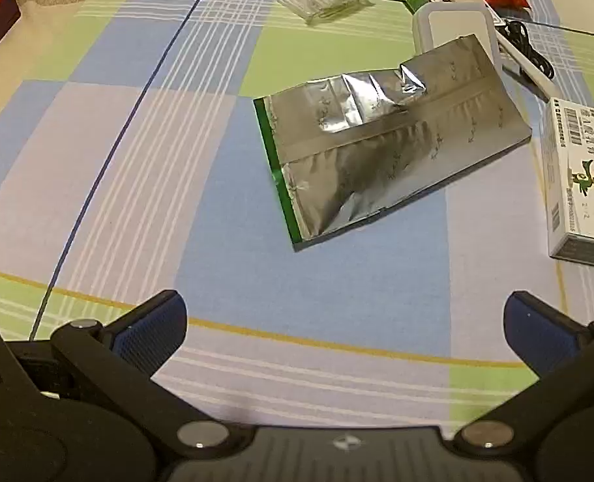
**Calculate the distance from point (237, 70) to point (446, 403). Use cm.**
27.8cm.

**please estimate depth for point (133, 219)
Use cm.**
28.2cm.

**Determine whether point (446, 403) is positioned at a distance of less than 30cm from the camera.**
Yes.

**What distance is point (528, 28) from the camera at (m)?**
0.405m.

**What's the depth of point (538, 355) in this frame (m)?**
0.112m.

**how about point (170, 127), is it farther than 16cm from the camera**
Yes.

